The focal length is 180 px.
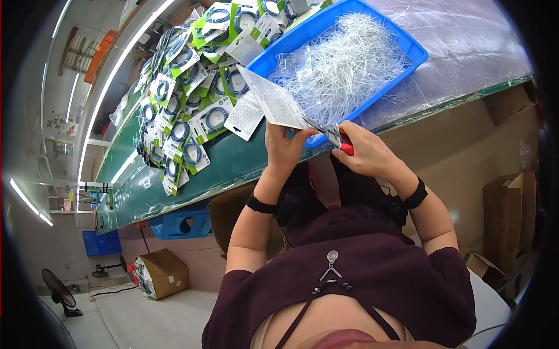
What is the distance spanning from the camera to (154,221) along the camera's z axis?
39.07 inches

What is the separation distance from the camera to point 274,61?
0.439m

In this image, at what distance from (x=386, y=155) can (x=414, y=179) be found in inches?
2.78

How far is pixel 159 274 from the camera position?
1234mm

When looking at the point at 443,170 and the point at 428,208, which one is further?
the point at 443,170

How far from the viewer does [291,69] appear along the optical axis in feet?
1.458

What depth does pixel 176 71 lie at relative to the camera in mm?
425

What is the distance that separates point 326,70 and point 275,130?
24.0cm

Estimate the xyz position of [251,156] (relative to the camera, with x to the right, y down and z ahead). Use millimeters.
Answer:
(-78, -41, 518)

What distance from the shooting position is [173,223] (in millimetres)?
1051

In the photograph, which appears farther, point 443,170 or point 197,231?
point 197,231

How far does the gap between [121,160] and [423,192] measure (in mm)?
1808

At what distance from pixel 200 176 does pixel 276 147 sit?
43.1cm

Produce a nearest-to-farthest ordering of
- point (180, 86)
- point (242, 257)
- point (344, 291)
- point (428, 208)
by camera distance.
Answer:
point (344, 291), point (428, 208), point (242, 257), point (180, 86)

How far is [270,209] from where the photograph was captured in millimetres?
363

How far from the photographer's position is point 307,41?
0.421 metres

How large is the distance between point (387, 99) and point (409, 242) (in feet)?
1.227

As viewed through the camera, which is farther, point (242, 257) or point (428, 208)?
point (242, 257)

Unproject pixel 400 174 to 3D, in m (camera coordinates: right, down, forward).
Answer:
(0.201, 0.006, 0.246)

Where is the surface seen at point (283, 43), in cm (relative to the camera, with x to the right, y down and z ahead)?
(1.3, -34.9, 40.0)

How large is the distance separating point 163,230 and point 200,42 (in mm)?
1147

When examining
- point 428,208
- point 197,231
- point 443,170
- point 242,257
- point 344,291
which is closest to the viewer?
point 344,291

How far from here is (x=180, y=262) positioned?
154.8 cm
